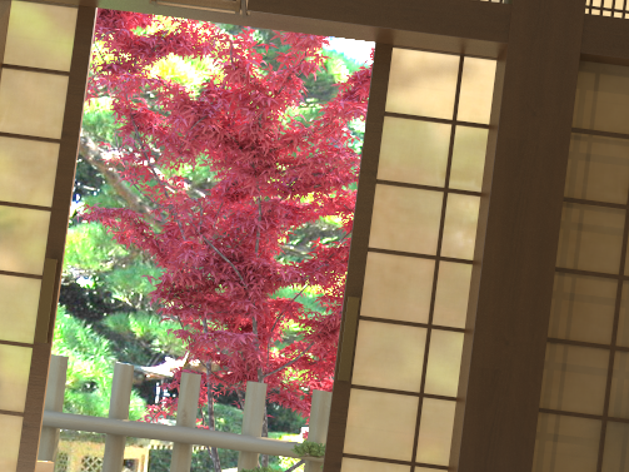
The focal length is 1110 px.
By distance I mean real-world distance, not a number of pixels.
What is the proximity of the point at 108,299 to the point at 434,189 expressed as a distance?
20.8 ft

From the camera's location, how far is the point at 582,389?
391 cm

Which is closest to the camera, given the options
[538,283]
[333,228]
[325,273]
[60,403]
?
[538,283]

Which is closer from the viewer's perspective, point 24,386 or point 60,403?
point 24,386

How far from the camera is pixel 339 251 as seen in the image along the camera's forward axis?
7419 mm

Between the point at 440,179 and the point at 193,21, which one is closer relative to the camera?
the point at 440,179

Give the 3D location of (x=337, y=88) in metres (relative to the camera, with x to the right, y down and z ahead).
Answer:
(0.20, -1.37, 10.50)

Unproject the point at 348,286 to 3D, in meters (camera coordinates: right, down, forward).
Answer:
(0.12, 0.18, 4.02)

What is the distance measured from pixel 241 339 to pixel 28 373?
258 cm

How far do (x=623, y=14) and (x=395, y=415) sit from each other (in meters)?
1.64

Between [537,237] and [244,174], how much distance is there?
305 cm

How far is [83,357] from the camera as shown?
9849 mm

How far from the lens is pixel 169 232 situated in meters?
7.99

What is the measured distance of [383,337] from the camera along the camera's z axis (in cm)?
401

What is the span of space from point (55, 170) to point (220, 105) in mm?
2901

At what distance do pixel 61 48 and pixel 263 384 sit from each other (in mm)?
2983

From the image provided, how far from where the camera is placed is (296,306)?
753 cm

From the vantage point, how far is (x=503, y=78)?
395 cm

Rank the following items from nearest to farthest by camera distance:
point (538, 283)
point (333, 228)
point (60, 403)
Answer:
point (538, 283)
point (60, 403)
point (333, 228)

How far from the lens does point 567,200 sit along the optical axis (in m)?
3.98

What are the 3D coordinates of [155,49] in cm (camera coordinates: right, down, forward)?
(-105, -122, 740)

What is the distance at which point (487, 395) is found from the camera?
3.80m

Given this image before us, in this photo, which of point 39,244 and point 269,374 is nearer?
point 39,244
